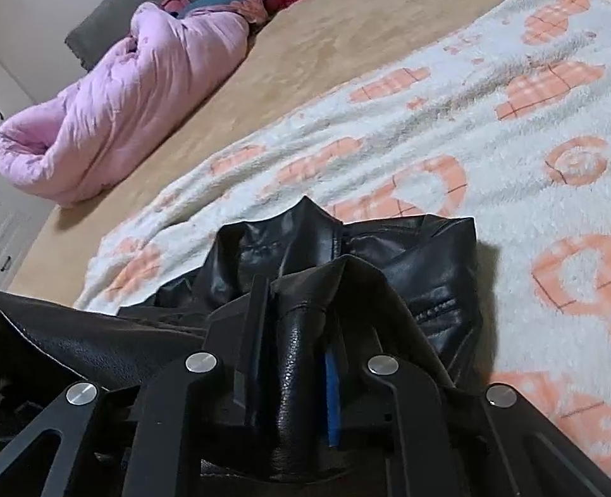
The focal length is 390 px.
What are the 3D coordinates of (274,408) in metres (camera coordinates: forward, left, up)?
(0.080, 0.007, -0.036)

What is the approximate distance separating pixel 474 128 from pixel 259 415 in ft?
1.310

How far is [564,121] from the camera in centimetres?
31.0

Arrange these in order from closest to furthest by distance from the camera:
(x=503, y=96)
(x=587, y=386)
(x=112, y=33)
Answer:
(x=587, y=386)
(x=503, y=96)
(x=112, y=33)

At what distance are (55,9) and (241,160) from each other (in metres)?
2.364

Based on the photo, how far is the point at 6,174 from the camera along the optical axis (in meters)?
0.936

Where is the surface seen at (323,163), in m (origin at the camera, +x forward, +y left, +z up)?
(0.497, -0.024, 0.110)

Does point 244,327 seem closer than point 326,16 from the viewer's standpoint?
Yes

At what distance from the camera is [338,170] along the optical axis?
0.473 m

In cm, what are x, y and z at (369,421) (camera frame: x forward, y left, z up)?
(7.1, -1.3, -3.4)

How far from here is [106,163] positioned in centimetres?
101.7

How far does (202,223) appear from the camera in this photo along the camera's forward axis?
0.579 meters

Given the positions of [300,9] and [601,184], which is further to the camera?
[300,9]

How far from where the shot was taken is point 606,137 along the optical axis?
0.885 feet

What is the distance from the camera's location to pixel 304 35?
979 millimetres

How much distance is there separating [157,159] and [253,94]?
0.323 meters

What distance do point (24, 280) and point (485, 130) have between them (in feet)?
4.483

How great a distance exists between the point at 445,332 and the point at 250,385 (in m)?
0.207

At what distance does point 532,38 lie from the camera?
40.7 cm

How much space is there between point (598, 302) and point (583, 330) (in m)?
0.023

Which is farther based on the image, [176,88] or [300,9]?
[300,9]

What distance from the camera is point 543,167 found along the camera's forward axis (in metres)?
0.303

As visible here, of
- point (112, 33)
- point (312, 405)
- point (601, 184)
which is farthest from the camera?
point (112, 33)
